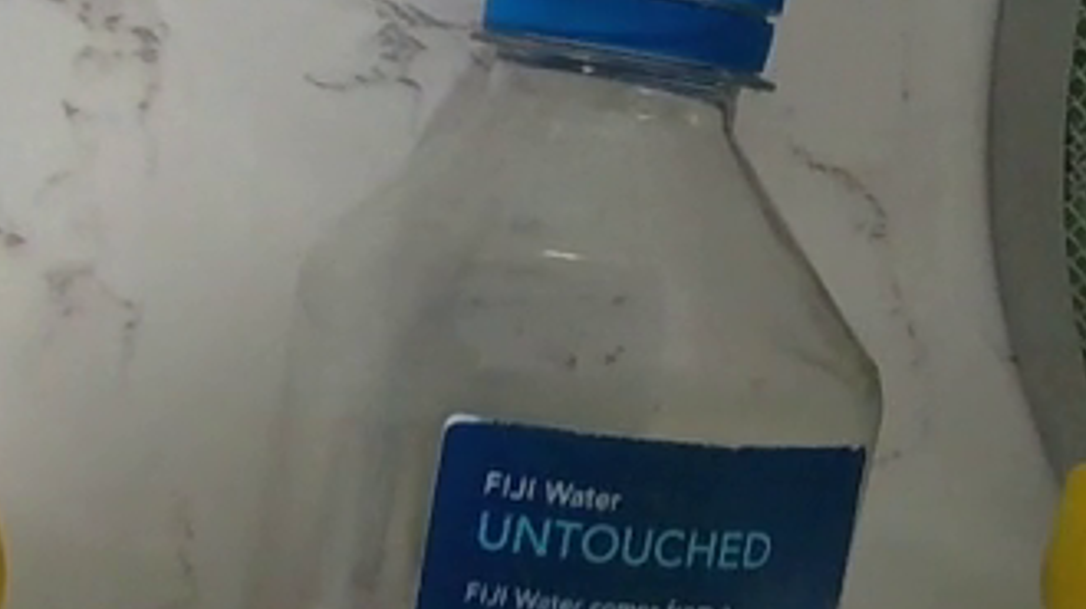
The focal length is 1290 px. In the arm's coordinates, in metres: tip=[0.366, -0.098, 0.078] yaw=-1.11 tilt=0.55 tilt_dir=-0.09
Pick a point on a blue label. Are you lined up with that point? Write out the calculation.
Blue label: at (626, 597)
Going straight down, the gripper lands at: (484, 481)
Error right in the image ≈ 0.012 m
Error up in the image ≈ -0.010 m
Image right, in the arm's axes = (cos(yaw), sin(yaw)) = (cos(-1.11), sin(-1.11)) = (0.445, -0.896)
Image up, in the arm's axes = (-sin(yaw), cos(yaw)) = (0.896, 0.445)
Move = error right × image right + error up × image up = 0.012 × (0.445, -0.896) + (-0.010) × (0.896, 0.445) = (-0.004, -0.015) m
Target = tip + move = (0.366, -0.098) + (-0.004, -0.015) = (0.362, -0.113) m
Length of the move = √((-0.004)² + (-0.015)²) = 0.016 m
Lined up (within 0.02 m)? 0.016 < 0.02, so yes
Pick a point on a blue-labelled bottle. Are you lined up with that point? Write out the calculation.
Blue-labelled bottle: at (584, 406)
Going straight down, the gripper lands at: (484, 481)
Error right in the image ≈ 0.008 m
Error up in the image ≈ 0.006 m
Image right, in the arm's axes = (cos(yaw), sin(yaw)) = (cos(-1.11), sin(-1.11)) = (0.445, -0.896)
Image up, in the arm's axes = (-sin(yaw), cos(yaw)) = (0.896, 0.445)
Move = error right × image right + error up × image up = 0.008 × (0.445, -0.896) + 0.006 × (0.896, 0.445) = (0.009, -0.004) m
Target = tip + move = (0.366, -0.098) + (0.009, -0.004) = (0.375, -0.102) m
Length of the move = √(0.009² + (-0.004)²) = 0.010 m
Lined up (within 0.02 m)? 0.010 < 0.02, so yes
